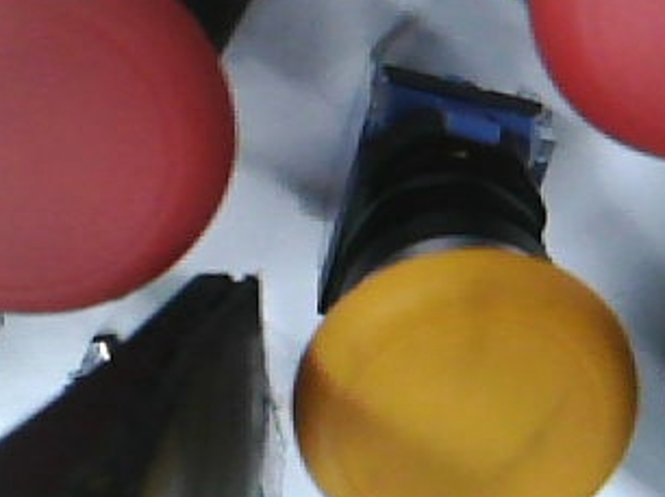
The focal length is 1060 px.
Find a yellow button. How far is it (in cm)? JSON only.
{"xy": [468, 387], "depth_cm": 11.4}
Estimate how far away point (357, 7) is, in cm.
17.6
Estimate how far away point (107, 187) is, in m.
0.101
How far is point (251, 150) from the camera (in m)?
0.183
